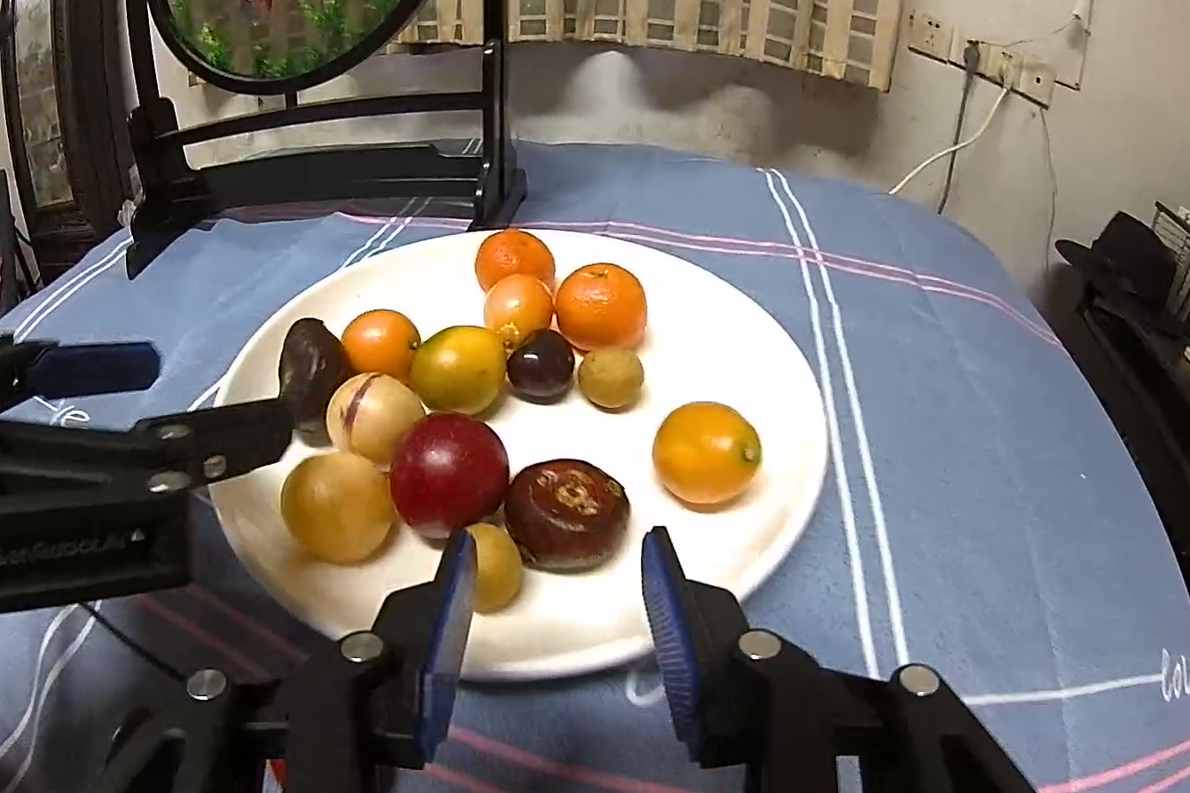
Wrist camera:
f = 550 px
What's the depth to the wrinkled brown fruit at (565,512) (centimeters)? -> 17.1 centimeters.
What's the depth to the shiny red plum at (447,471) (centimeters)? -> 16.7 centimeters.
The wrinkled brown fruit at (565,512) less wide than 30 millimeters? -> Nope.
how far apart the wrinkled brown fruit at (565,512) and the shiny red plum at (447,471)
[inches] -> 1.5 inches.
